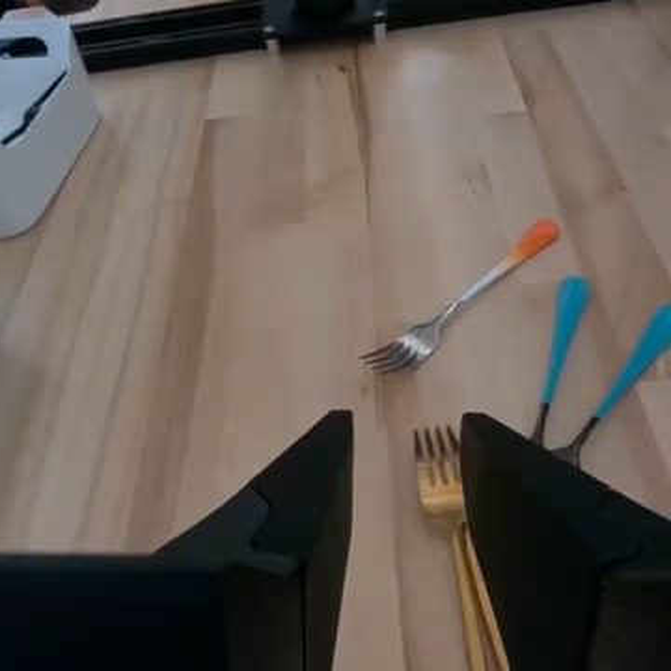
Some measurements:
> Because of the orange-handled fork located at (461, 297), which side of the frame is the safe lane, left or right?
Left.
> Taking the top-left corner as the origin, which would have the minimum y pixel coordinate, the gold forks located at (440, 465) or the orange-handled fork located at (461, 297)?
The orange-handled fork.
